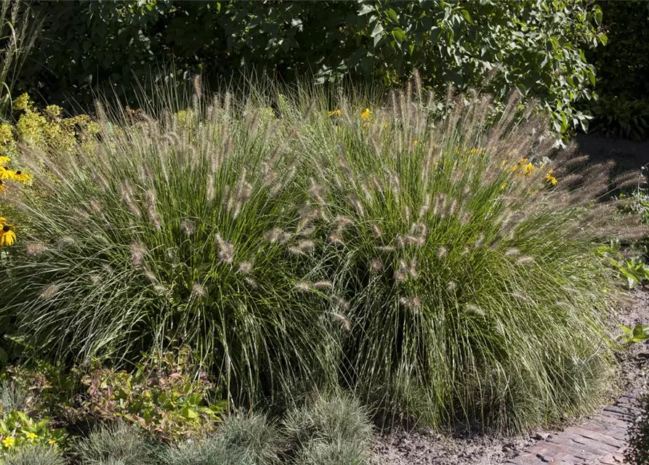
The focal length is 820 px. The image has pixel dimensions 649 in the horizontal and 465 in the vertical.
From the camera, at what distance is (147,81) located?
703cm

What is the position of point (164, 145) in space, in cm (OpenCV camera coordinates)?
(-83, -45, 425)

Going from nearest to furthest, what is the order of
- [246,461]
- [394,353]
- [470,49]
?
[246,461]
[394,353]
[470,49]

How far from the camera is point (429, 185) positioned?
14.2 ft

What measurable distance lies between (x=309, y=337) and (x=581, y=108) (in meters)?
6.98

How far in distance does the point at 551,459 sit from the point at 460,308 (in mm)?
820

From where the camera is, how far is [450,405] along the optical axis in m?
3.98

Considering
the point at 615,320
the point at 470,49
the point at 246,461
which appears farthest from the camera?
the point at 470,49

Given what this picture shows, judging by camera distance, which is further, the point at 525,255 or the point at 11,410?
the point at 525,255

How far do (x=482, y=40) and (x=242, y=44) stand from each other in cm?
188

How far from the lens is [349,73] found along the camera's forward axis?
256 inches

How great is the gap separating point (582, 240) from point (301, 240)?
62.2 inches

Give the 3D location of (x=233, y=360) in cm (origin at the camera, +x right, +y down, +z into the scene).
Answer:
(-44, 62, 397)

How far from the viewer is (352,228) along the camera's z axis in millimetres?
4277

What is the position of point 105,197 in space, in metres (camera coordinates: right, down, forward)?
(-1.12, -0.18, 4.21)

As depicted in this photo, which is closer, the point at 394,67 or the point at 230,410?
the point at 230,410

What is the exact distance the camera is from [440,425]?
398 cm

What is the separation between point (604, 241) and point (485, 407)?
5.53ft

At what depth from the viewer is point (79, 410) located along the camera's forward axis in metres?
3.66

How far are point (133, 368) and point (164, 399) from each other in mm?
479

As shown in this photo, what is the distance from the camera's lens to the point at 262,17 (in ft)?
20.4

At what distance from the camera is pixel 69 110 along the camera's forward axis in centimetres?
729

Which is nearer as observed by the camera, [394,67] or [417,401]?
[417,401]
